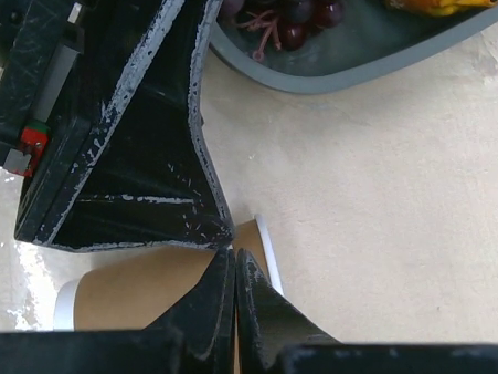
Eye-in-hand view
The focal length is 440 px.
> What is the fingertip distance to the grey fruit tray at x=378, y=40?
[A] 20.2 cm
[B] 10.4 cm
A
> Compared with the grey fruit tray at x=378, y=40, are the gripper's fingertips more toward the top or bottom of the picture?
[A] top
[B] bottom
B
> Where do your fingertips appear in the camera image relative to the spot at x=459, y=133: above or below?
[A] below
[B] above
A
